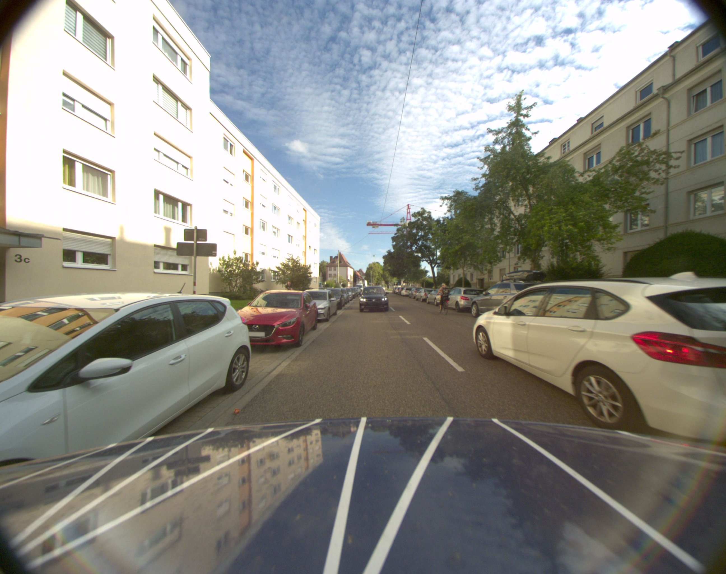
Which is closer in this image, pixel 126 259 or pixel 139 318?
pixel 139 318

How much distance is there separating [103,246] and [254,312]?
8611 millimetres

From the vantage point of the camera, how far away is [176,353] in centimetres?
269

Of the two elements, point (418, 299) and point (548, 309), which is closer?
point (548, 309)

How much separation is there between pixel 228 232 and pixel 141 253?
36.8ft

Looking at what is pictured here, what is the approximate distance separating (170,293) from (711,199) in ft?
98.6

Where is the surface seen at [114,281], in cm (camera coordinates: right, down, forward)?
(-1043, -36, 1064)

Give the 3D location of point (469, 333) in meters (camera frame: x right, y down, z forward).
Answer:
(3.53, 1.45, 8.52)

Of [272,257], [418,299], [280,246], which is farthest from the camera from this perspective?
[280,246]

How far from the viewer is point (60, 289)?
8.90 meters

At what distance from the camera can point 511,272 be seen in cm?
3330

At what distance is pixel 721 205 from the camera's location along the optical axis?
1395 cm

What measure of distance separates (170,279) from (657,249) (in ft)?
77.3

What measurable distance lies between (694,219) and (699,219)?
12.7 inches

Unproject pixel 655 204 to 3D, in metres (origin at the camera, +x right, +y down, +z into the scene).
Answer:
(18.85, -5.54, 16.52)

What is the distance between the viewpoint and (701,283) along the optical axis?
995cm

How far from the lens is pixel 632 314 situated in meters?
3.79

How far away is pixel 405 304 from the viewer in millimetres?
22133

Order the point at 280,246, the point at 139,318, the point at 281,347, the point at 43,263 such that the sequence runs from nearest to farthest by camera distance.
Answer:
the point at 139,318 → the point at 281,347 → the point at 43,263 → the point at 280,246

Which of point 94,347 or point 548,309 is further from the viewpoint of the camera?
point 548,309

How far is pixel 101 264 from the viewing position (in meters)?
10.6

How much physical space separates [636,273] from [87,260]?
928 inches

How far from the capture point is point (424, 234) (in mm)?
41954
